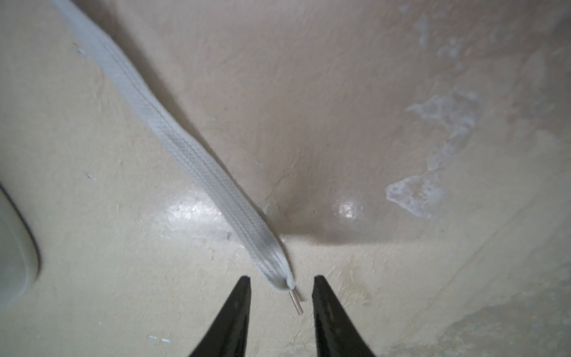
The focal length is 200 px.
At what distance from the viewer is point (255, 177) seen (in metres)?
0.101

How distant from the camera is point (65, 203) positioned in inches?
4.24

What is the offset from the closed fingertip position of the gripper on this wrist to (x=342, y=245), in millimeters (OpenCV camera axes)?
(35, -14, 19)

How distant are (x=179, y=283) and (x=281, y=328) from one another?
7.3 cm

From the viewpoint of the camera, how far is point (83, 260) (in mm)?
120

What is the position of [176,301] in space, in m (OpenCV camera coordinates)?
(-0.069, 0.076, 0.130)

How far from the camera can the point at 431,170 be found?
98 millimetres

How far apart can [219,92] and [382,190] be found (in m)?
0.089

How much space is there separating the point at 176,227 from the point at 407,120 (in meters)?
0.127

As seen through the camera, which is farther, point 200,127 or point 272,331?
point 272,331

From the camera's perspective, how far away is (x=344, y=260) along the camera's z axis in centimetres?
11.7

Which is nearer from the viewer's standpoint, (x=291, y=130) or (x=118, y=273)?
(x=291, y=130)

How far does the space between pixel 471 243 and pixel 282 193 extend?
108 millimetres

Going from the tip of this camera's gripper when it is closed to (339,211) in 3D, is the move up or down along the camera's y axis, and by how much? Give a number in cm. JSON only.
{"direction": "up", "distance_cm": 3.3}

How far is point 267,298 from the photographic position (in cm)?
12.8

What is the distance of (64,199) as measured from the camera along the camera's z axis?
107 mm

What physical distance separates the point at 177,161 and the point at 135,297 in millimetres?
97

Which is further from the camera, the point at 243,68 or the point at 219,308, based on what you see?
the point at 219,308

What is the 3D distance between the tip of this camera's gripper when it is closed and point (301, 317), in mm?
56

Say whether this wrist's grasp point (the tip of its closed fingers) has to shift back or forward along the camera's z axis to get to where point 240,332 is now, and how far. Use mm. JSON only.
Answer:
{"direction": "back", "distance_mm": 19}

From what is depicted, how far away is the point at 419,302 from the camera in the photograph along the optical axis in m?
0.126

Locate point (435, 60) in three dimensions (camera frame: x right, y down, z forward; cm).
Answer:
(6.2, -4.4, 8.2)

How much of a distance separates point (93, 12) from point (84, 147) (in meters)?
0.055

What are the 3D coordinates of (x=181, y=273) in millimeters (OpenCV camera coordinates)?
(-61, 56, 122)

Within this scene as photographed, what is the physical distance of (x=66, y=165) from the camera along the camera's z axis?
0.100m
